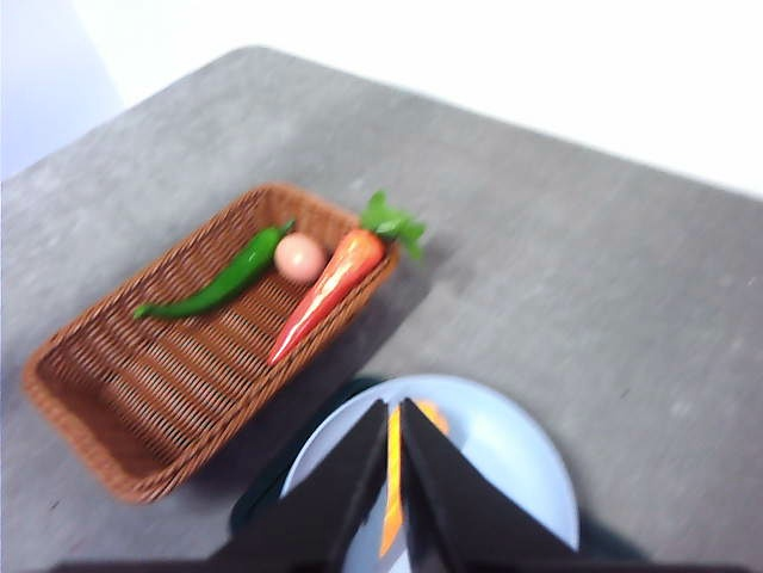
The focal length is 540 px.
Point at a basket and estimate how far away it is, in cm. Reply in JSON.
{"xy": [143, 395], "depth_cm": 46.8}
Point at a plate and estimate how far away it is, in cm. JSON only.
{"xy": [500, 454], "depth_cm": 40.1}
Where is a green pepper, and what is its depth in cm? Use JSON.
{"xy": [221, 288], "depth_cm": 51.5}
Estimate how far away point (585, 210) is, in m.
0.578
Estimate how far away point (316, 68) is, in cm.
85.8
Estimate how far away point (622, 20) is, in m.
0.540
